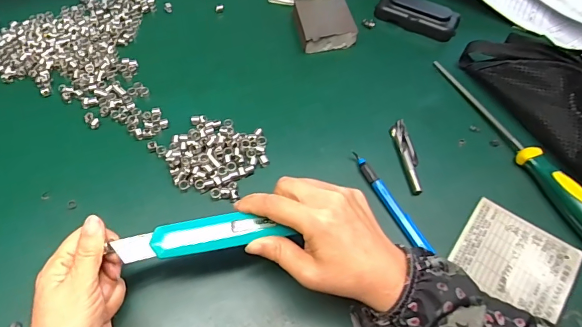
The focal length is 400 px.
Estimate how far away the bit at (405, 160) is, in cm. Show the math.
Endpoints: (395, 122), (421, 193)
Real size ≈ 7.9 cm
Size in pixels = sqrt((421 - 395)^2 + (193 - 122)^2) = 76 px
Distance = focal length * real size / size in pixels = 400 * 7.9 / 76 = 41.6 cm
